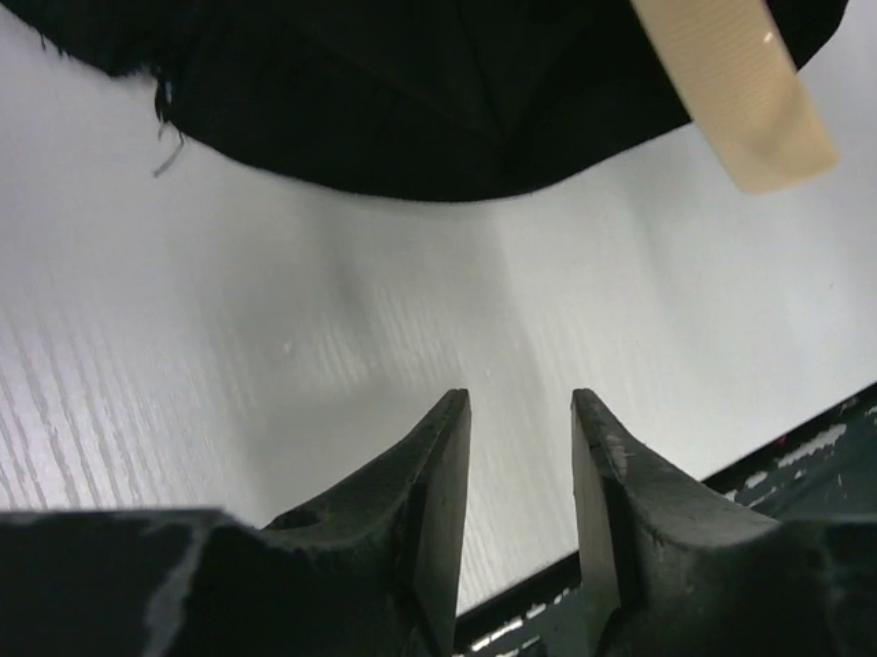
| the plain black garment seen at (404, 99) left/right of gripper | left |
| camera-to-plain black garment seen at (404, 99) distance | 17.8 cm |
